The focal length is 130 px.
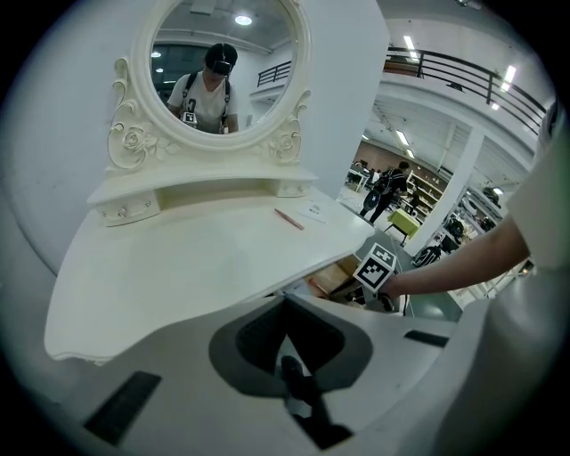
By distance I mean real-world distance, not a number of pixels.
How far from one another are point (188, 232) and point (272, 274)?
0.696 ft

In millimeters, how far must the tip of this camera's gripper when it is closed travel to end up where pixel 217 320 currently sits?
64

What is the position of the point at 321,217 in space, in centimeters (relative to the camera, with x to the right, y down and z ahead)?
(13.6, -3.8, 45.3)

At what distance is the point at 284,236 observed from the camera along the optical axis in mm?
336

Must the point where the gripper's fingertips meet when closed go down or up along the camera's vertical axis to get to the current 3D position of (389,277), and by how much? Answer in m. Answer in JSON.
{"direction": "down", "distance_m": 0.057}

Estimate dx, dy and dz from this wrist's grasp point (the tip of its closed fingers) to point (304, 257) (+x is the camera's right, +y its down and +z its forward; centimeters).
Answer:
(4.0, 1.1, 18.4)

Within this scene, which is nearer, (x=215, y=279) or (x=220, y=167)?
(x=215, y=279)

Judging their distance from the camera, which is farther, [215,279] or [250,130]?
[250,130]

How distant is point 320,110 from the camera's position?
0.474 metres

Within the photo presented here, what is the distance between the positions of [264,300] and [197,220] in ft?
1.007

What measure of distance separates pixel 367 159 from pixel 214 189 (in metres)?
5.736

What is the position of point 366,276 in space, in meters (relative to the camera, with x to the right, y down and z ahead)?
(0.183, 0.104, 0.257)

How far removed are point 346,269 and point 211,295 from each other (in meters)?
0.452

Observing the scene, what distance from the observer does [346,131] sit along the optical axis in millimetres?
647

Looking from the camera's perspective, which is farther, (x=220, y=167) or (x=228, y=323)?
(x=220, y=167)

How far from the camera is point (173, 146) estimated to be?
287mm

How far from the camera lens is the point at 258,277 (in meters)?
0.232

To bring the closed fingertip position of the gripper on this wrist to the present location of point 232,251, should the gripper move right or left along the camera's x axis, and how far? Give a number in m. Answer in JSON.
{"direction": "left", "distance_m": 0.109}

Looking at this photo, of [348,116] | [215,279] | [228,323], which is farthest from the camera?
[348,116]

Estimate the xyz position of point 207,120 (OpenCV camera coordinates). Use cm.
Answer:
(-23.4, -33.7, 31.9)

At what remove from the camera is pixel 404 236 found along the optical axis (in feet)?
7.931

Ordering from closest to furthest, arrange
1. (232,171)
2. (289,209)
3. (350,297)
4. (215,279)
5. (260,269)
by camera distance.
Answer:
1. (215,279)
2. (260,269)
3. (350,297)
4. (232,171)
5. (289,209)

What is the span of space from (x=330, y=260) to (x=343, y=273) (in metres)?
0.200

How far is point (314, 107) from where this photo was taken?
0.448m

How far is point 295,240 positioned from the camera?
13.05 inches

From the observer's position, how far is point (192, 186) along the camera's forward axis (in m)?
0.381

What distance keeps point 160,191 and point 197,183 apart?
0.387 ft
